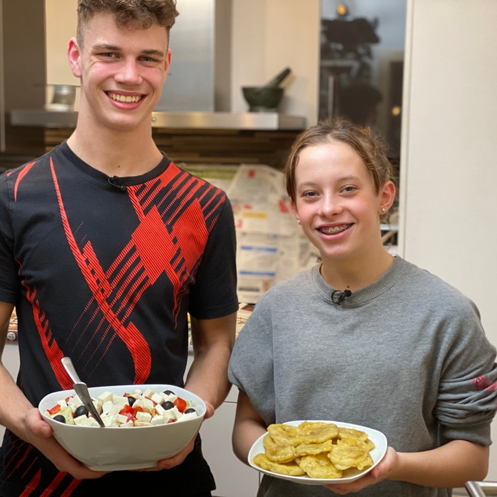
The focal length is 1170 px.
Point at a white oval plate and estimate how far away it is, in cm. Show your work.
Pixel: (351, 473)
Opposite edges: (250, 464), (386, 450)
Size in pixels = sqrt((386 - 250)^2 + (464 - 450)^2) = 137 px
Physical size: about 22.0 cm
Depth = focal length * physical size / size in pixels = 1170 * 22.0 / 137 = 187.9 cm
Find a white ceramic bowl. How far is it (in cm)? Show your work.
Pixel: (121, 437)
Opposite edges: (54, 435), (196, 431)
Size in pixels = sqrt((196 - 54)^2 + (435 - 431)^2) = 142 px
Physical size: about 23.3 cm
Depth = focal length * physical size / size in pixels = 1170 * 23.3 / 142 = 192.0 cm
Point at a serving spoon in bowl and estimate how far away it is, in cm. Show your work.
Pixel: (81, 389)
Opposite edges: (63, 357), (102, 426)
Size in pixels = sqrt((102 - 63)^2 + (426 - 357)^2) = 79 px
Physical size: about 13.0 cm
Depth = focal length * physical size / size in pixels = 1170 * 13.0 / 79 = 192.5 cm
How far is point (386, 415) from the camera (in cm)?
199.7
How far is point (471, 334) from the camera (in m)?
1.981
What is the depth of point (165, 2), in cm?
213.9
